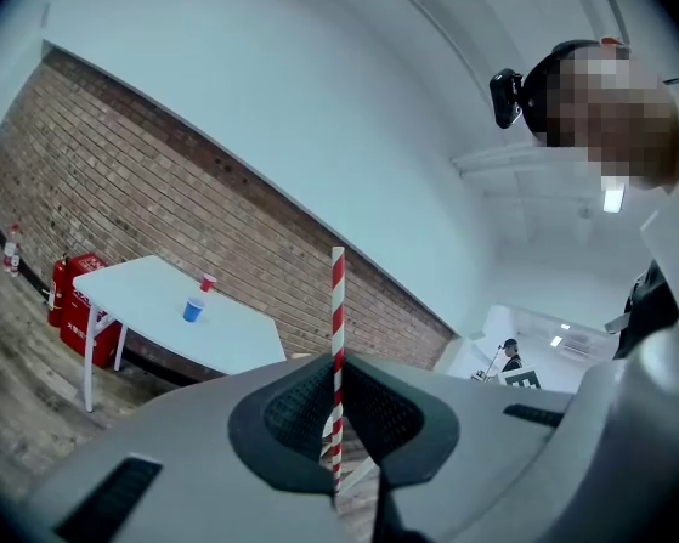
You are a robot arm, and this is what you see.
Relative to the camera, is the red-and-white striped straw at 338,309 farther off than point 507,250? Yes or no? no
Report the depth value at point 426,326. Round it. 215 centimeters, roughly.
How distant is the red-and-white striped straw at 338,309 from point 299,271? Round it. It comes to 118 centimeters.
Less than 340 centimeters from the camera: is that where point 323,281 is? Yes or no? yes
